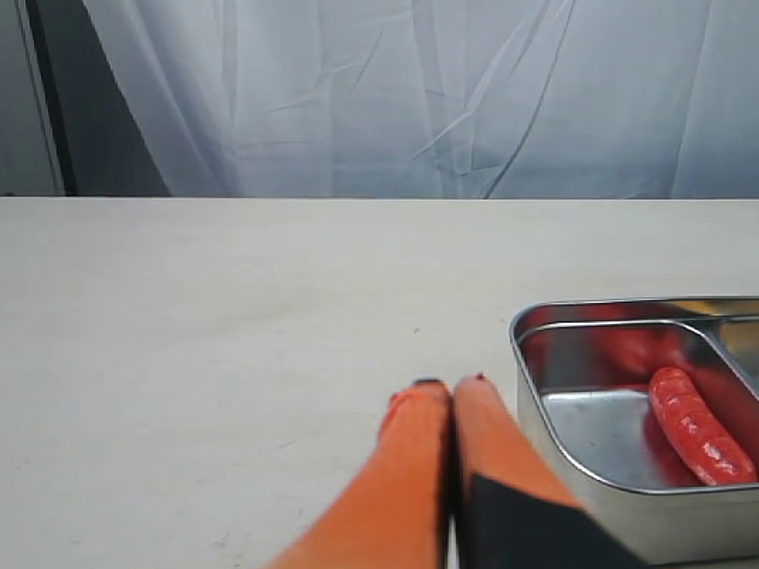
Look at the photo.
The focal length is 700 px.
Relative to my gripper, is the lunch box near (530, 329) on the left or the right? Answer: right
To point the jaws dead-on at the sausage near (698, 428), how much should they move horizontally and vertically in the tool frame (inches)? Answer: right: 5.3 and down: 5.9
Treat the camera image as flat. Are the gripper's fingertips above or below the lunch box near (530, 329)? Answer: below
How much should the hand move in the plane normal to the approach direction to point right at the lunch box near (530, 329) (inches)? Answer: right: 1.9 and down: 4.6
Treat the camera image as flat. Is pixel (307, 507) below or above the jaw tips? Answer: below
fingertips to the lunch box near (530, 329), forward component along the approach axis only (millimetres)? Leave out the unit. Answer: 263
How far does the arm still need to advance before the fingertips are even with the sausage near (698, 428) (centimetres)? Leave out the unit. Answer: 21.5
